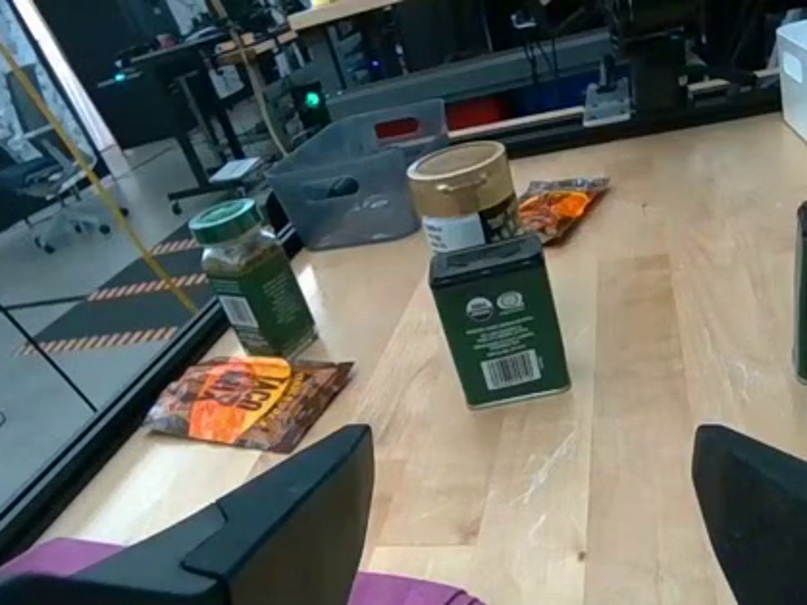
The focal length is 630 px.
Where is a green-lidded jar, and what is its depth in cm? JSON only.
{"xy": [247, 268], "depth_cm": 40.6}
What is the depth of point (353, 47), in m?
2.50
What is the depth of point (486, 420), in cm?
33.7
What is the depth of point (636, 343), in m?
0.36
